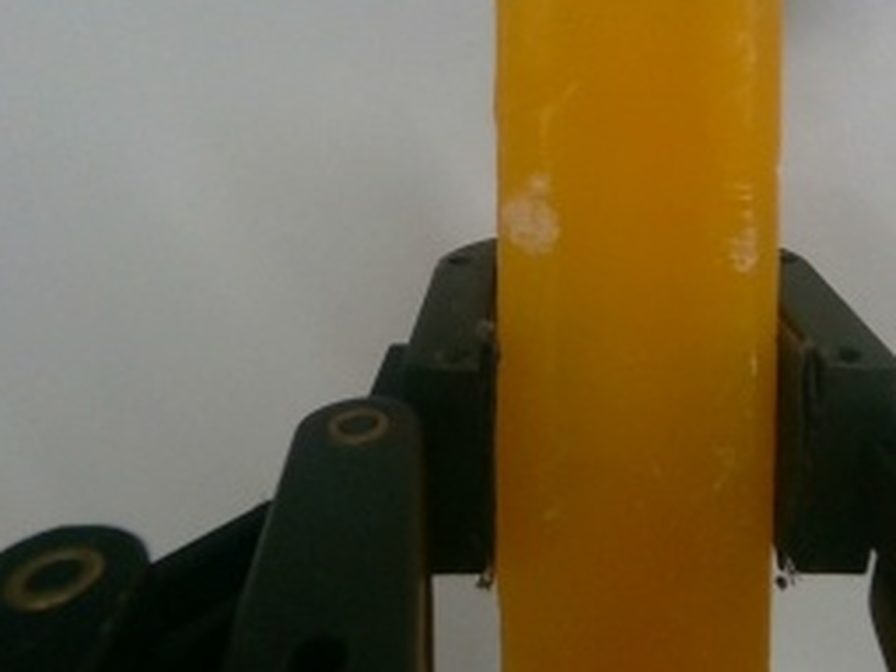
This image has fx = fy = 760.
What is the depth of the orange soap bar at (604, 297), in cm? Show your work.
Physical size ≈ 3.0 cm
Edge pixels: (498, 297), (775, 297)
Size in pixels = 775 - 498 = 277 px
Distance from the camera = focal length · physical size / size in pixels = 760 · 3.0 / 277 = 8.2 cm
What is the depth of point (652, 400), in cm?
8.2
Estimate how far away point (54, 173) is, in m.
0.226
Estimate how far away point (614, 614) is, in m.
0.084
